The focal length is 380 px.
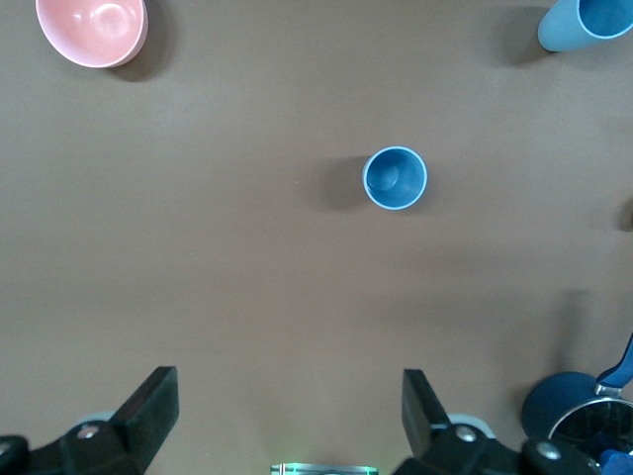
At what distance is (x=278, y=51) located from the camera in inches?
21.38

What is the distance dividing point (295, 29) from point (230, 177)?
0.756 ft

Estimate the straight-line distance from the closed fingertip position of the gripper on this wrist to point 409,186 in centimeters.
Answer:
40.8

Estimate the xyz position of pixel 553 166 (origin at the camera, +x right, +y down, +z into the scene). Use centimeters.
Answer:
(35.6, -11.0, 57.6)

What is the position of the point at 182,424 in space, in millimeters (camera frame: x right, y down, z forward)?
(-243, 329, 675)

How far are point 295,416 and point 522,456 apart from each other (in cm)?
63.3

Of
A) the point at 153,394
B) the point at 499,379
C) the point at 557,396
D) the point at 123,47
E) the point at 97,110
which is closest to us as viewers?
the point at 153,394

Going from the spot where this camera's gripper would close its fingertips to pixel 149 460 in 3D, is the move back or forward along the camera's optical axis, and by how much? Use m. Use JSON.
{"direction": "back", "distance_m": 0.037}

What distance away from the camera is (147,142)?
0.571 meters

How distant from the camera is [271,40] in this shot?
0.539 meters

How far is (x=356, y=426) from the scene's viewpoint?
2.213ft

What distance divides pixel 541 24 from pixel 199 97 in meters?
0.494

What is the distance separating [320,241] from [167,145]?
273 millimetres

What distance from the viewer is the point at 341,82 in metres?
0.552

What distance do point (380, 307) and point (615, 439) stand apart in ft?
1.341

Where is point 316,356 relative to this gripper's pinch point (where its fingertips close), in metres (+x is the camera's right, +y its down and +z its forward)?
(0.006, 0.139, 0.481)

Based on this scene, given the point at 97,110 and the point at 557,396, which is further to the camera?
the point at 557,396

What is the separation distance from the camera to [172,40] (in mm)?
540

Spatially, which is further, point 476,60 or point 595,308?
point 595,308

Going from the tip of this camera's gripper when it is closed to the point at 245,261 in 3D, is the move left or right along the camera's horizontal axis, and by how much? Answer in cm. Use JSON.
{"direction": "left", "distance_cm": 10.5}

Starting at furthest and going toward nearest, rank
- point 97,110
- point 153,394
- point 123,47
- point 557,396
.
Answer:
point 557,396, point 97,110, point 123,47, point 153,394

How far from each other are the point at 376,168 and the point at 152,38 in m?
0.371

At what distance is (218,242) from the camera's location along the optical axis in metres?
0.603

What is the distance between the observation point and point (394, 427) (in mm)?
675

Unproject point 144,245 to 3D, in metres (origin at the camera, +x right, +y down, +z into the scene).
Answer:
(-0.276, 0.011, 0.605)

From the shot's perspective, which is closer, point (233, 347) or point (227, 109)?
point (227, 109)

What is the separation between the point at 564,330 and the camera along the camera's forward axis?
633mm
